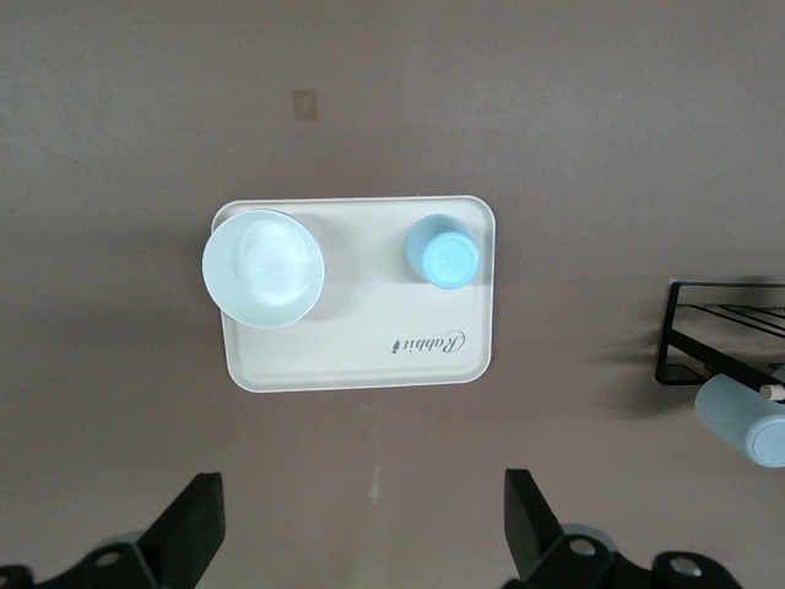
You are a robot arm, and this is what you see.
Verify: TCP axis passes within 0.039m of the light blue cup at x=443, y=254. Answer in JSON.
Answer:
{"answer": false}
How far must you still advance to be level with the light blue cup at x=443, y=254? I need it in m. Round it. Answer in JSON.
Answer:
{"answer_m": 0.27}
